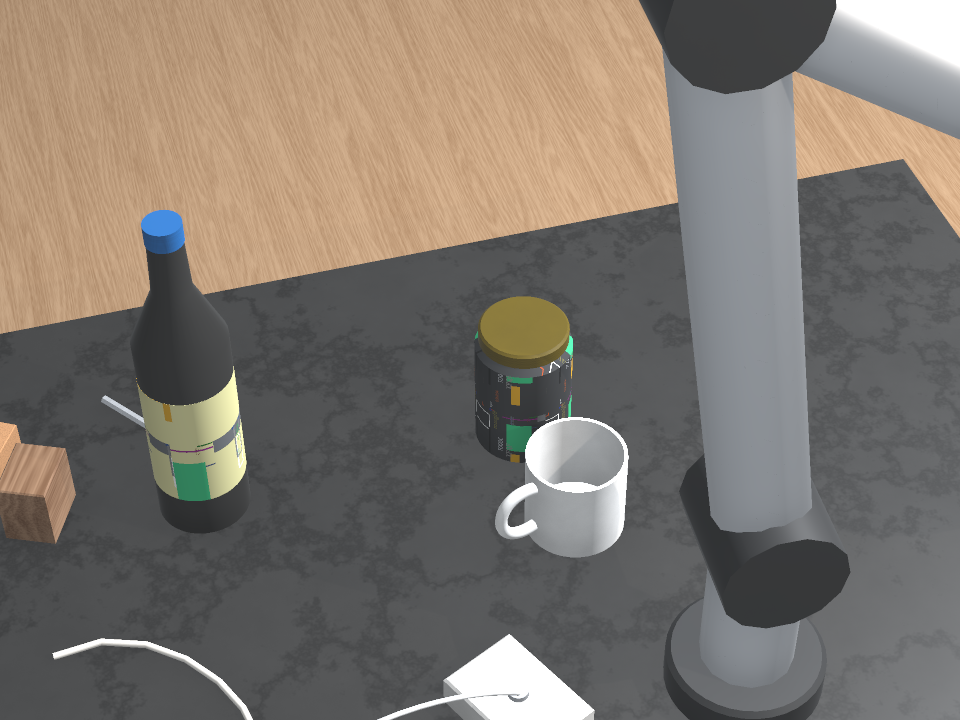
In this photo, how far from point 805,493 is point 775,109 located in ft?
1.120

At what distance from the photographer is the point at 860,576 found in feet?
5.162

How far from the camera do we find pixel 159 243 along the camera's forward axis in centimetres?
142.3

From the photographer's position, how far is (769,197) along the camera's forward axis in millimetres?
1119

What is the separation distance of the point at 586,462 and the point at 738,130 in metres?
0.589

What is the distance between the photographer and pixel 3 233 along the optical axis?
3.090 meters

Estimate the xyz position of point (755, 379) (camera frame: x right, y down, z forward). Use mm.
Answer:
(172, 12, 1221)

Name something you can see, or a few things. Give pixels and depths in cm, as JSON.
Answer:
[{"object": "jar", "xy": [520, 373], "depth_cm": 158.7}, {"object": "mug", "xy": [575, 467], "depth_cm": 163.1}]

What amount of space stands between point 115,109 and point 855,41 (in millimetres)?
2442

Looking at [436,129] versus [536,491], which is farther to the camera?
[436,129]

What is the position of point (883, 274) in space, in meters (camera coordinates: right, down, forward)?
(0.377, -0.080, 1.834)

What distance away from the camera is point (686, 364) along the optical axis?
175.0 centimetres

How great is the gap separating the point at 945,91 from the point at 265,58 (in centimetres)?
248.2

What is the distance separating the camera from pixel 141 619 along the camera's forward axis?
1548mm

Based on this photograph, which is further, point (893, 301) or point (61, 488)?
point (893, 301)

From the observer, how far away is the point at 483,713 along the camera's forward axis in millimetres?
1444

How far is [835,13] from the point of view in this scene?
1025 millimetres

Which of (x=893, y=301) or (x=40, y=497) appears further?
(x=893, y=301)
